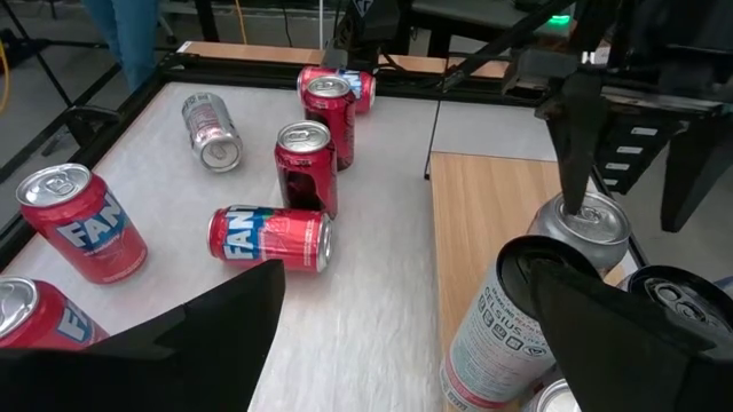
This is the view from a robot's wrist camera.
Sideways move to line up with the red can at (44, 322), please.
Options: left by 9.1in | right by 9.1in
left by 9.1in
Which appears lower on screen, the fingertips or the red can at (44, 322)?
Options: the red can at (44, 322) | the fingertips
the red can at (44, 322)
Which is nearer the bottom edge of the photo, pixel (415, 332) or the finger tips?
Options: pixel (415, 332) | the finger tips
pixel (415, 332)
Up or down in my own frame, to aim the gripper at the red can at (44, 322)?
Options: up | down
down
